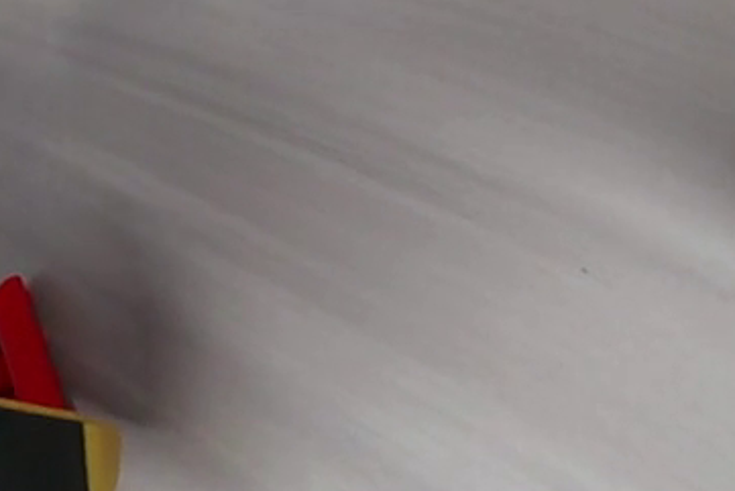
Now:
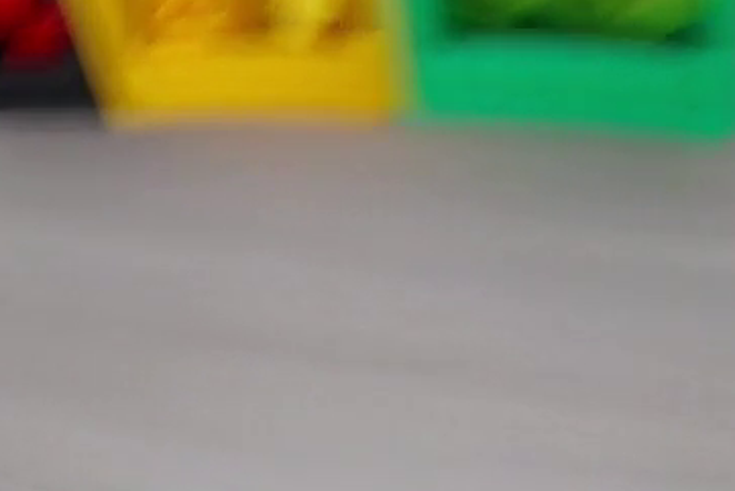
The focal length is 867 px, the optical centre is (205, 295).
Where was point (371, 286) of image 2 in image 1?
out of view
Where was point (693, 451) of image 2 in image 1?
out of view
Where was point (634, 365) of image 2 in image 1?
out of view
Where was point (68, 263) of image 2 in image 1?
out of view
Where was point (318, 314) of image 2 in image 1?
out of view
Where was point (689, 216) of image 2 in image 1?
out of view
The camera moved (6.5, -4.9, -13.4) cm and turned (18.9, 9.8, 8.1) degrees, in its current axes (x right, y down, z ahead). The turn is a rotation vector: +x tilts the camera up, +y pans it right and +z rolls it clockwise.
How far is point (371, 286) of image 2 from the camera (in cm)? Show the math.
Same point in image 1: out of view, so can't triangulate
Depth by eye ≈ 31.9 cm
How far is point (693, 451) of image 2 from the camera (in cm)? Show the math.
Same point in image 1: out of view, so can't triangulate
Depth by eye ≈ 25.2 cm
